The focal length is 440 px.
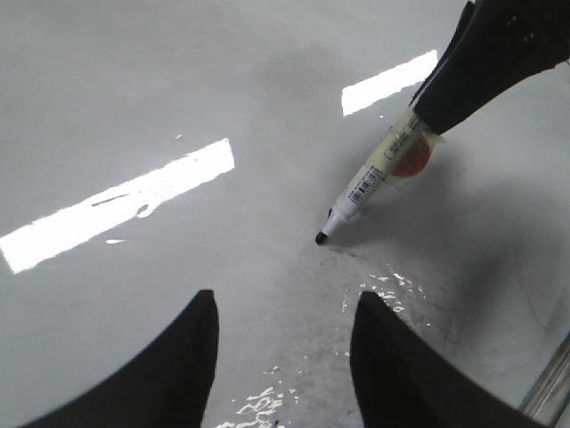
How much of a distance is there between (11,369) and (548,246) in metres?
0.36

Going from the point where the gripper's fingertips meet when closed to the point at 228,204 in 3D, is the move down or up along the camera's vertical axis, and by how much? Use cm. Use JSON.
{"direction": "up", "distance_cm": 2.8}

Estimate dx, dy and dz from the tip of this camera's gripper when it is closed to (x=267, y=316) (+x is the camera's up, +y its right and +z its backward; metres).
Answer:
(-0.031, -0.009, -0.118)

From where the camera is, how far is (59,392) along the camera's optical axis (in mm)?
185

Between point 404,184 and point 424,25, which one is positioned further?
point 424,25

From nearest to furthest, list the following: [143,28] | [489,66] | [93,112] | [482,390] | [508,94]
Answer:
[482,390] < [489,66] < [93,112] < [143,28] < [508,94]

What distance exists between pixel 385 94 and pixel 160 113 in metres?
0.19

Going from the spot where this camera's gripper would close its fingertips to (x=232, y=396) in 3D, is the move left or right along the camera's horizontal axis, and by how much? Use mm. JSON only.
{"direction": "left", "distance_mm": 24}

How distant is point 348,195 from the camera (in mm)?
262

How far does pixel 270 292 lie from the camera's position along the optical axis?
24.3cm

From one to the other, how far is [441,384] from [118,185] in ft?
0.69

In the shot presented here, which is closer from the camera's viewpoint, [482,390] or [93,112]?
[482,390]

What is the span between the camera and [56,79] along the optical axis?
0.860 feet

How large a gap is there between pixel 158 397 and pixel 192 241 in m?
0.18

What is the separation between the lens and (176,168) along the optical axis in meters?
0.26

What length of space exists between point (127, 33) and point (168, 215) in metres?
0.14

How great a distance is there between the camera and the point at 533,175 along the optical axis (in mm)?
394

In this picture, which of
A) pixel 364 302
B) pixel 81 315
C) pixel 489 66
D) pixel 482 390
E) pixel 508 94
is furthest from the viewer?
pixel 508 94

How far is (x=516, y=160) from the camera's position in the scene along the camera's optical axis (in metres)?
0.40

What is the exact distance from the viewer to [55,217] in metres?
0.22

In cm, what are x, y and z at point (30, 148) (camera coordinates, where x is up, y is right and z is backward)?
(2.5, -13.5, -23.4)

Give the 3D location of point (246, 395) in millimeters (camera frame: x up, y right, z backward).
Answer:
(-95, -19, -210)

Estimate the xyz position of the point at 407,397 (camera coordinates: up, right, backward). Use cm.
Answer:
(-3.3, 2.0, -7.2)

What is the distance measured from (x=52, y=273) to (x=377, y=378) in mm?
174

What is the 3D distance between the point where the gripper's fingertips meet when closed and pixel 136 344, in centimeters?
11.7

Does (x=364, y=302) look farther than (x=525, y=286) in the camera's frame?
No

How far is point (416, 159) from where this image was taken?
0.26 metres
